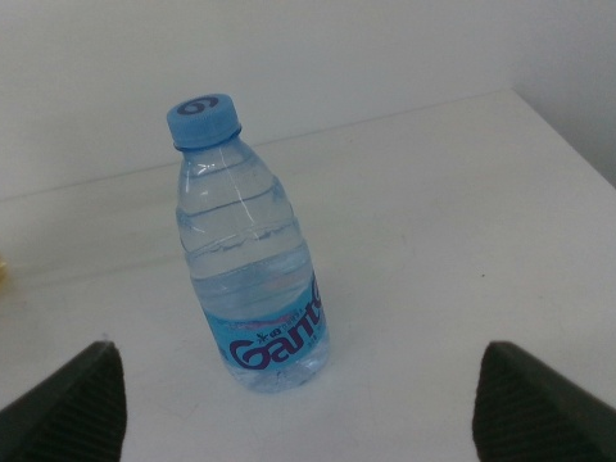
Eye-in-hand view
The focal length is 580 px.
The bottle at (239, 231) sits 0.278 metres from the camera.
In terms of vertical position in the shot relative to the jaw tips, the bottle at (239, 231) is further up.
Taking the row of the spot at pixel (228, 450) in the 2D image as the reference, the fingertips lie above it.
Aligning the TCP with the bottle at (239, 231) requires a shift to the left.
